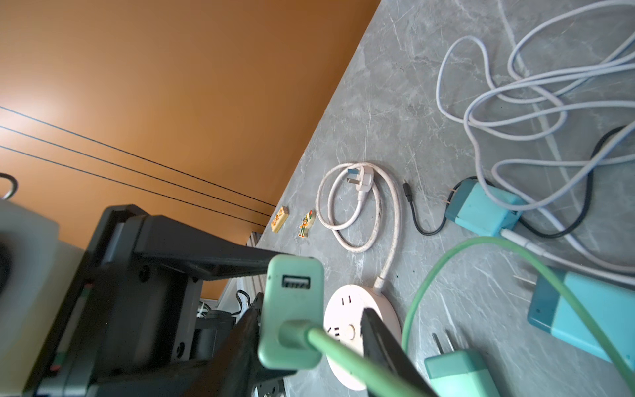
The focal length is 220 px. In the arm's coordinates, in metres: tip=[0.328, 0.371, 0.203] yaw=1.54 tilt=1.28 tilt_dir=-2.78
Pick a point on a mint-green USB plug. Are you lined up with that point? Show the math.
Mint-green USB plug: pixel (294, 287)
Spot straight below the gripper: (307, 318)
Error right in the image ≈ 0.002 m
Error up in the image ≈ 0.010 m
Image right, in the arm's axes = (cos(yaw), sin(yaw)) = (cos(1.54), sin(1.54)) = (0.031, 1.000)
Image up, in the arm's axes = (-sin(yaw), cos(yaw)) = (-1.000, 0.031)
Move = error right * image right + error up * image up = 0.002 * (0.031, 1.000) + 0.010 * (-1.000, 0.031) = (-0.010, 0.002) m
Goal = tip + move = (0.328, 0.371) + (-0.010, 0.002) = (0.318, 0.373) m
Distance to move = sqrt((-0.010)^2 + 0.002^2) = 0.010 m
Lined up (within 0.02 m)? 0.010 < 0.02, so yes
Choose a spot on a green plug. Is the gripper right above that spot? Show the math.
Green plug: pixel (459, 375)
Spot straight below the gripper: (307, 318)
Error right in the image ≈ -0.016 m (as if seen from straight overhead; perspective puts the point's pixel right of the landing spot)
Error up in the image ≈ -0.024 m
Image right, in the arm's axes = (cos(yaw), sin(yaw)) = (cos(1.54), sin(1.54)) = (0.031, 1.000)
Image up, in the arm's axes = (-sin(yaw), cos(yaw)) = (-1.000, 0.031)
Move = error right * image right + error up * image up = -0.016 * (0.031, 1.000) + (-0.024) * (-1.000, 0.031) = (0.024, -0.017) m
Goal = tip + move = (0.328, 0.371) + (0.024, -0.017) = (0.352, 0.354) m
Distance to move = sqrt(0.024^2 + (-0.017)^2) = 0.029 m
Lined up (within 0.02 m)? 0.029 >= 0.02, so no
